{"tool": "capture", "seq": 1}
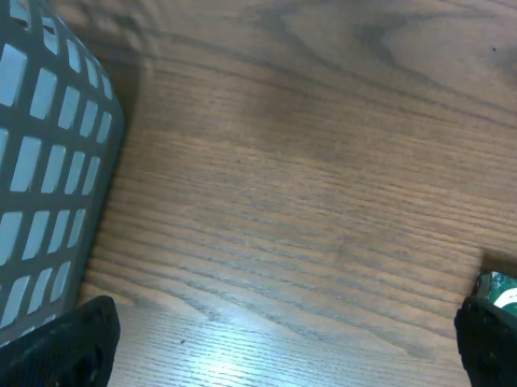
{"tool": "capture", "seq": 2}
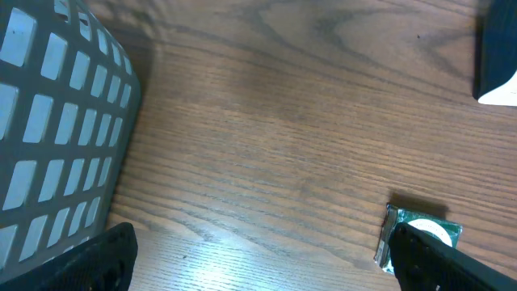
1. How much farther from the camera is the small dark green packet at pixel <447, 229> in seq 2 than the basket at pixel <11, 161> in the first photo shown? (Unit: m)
0.093
